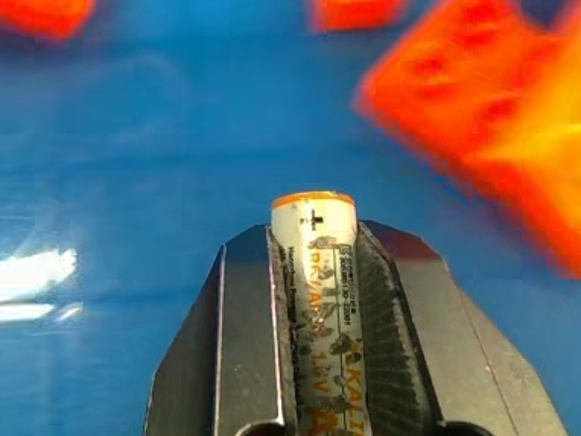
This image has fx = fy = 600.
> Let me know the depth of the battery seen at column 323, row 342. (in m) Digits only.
0.091
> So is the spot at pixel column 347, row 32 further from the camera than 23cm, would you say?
No
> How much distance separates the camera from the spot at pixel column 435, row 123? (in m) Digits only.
0.118
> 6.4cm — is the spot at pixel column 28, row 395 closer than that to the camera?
No
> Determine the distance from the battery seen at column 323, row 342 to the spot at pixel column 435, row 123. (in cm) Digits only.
5.1
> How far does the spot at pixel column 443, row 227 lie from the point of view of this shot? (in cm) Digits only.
12.3
